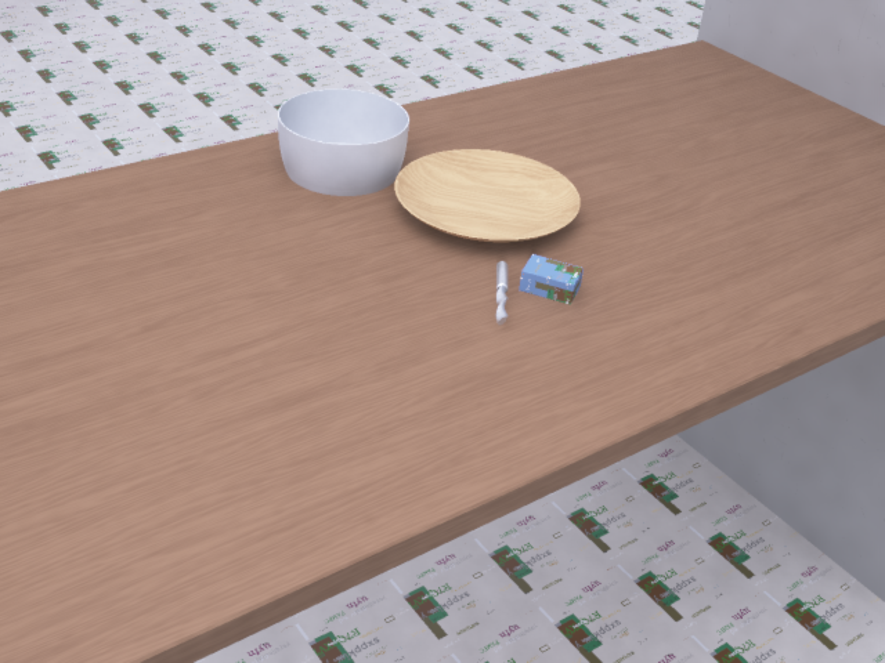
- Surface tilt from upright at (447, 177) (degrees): 64
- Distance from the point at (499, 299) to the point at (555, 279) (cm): 6.0
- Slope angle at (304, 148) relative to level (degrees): 89
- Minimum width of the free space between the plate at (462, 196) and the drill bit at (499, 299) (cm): 2.4
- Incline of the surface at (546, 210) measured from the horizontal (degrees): 24
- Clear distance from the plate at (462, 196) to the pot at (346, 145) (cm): 0.9
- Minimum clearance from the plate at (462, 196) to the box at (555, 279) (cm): 2.8
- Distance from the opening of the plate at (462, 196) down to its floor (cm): 2.4
